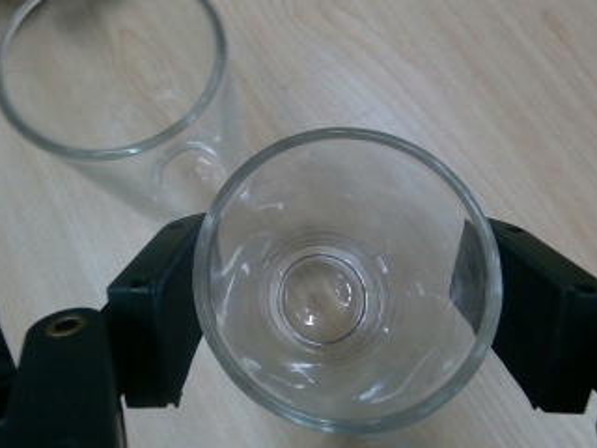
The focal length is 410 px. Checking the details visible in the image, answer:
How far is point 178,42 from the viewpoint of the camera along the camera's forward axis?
157mm

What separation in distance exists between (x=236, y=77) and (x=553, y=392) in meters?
0.213

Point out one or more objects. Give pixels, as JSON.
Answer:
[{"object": "glass", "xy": [347, 280]}]

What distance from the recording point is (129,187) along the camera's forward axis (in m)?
0.126

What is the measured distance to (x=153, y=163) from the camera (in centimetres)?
11.1

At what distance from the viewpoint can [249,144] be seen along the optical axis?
0.725 feet

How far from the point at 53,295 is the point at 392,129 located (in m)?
0.197

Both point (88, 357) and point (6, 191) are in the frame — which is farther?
point (6, 191)

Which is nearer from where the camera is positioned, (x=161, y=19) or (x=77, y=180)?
(x=161, y=19)

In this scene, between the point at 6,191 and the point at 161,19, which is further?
the point at 6,191

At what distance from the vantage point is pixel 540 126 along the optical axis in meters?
0.225

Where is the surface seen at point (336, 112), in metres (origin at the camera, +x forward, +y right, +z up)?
(0.227, 0.021, 0.062)

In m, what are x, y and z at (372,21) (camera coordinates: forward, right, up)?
(0.243, 0.044, 0.122)

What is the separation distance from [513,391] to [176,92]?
231mm

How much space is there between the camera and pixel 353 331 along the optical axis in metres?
0.180

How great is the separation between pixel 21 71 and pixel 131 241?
105 millimetres

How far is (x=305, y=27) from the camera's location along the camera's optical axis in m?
0.242

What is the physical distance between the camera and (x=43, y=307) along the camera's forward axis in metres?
0.198
